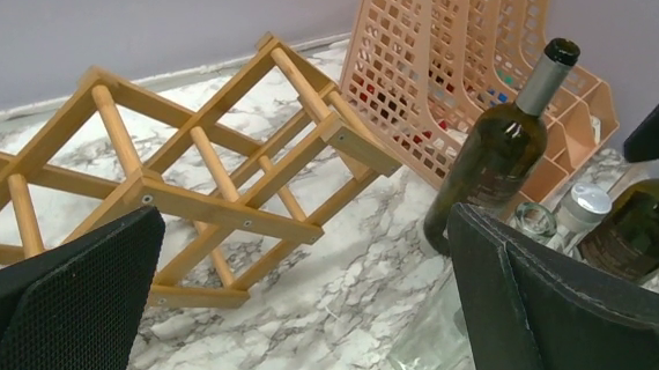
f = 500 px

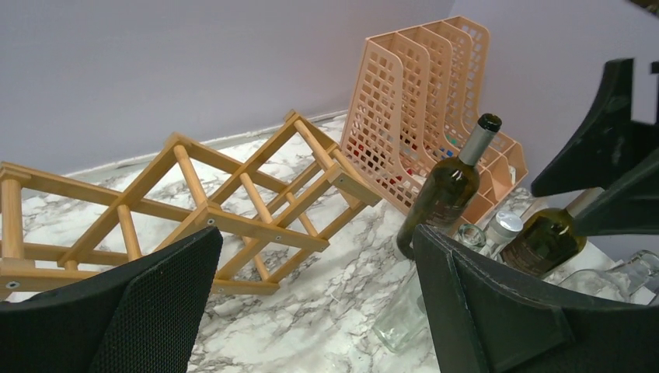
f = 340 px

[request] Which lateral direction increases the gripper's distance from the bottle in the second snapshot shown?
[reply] left
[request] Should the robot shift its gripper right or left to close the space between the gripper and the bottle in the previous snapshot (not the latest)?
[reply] right
